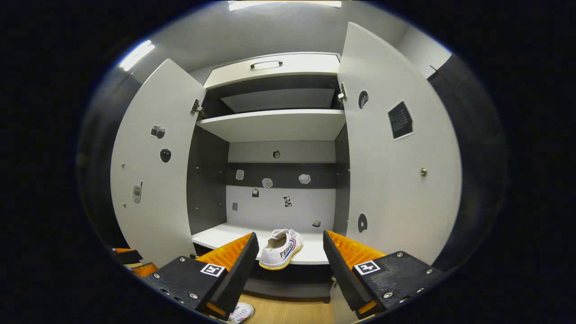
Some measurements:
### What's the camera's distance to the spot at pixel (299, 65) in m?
0.363m

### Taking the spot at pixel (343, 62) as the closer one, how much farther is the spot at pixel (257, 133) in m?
0.262m

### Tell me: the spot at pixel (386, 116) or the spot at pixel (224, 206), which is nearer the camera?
the spot at pixel (386, 116)

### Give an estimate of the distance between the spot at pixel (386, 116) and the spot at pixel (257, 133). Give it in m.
0.462m

